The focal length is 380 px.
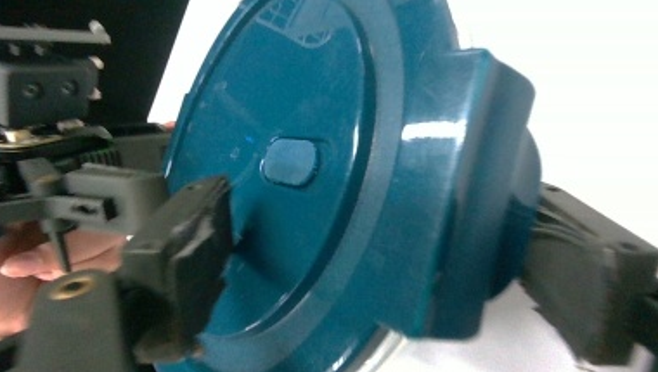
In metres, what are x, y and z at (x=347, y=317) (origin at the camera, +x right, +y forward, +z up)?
(0.003, 0.066, -0.023)

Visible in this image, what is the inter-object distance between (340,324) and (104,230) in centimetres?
11.6

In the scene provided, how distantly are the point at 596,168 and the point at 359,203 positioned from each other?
3.27 inches

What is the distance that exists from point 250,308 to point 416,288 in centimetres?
4.9

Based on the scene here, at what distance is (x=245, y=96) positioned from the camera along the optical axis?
114 millimetres

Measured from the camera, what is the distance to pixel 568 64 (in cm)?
11.9

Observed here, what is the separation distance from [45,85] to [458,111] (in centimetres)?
22.1

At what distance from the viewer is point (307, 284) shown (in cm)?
7.9

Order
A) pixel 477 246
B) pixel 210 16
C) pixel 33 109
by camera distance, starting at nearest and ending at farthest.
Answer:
pixel 477 246, pixel 33 109, pixel 210 16

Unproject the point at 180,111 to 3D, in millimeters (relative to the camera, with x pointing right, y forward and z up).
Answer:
(-65, 166, 33)

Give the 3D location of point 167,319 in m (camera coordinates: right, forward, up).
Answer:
(-0.027, 0.064, -0.023)

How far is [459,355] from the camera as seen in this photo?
0.12 meters

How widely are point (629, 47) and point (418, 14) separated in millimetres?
82

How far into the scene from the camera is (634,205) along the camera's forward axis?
99 mm

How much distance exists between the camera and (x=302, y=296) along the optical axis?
0.08 meters

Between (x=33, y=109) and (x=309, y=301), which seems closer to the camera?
(x=309, y=301)

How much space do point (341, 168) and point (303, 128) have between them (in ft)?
0.06

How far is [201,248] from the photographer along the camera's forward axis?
72mm

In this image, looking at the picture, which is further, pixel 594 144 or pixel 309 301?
pixel 594 144

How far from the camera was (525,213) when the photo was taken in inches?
2.62

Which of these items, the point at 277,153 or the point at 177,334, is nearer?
the point at 177,334

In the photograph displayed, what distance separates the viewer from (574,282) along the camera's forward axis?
2.53 inches

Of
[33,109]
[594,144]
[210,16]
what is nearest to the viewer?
[594,144]
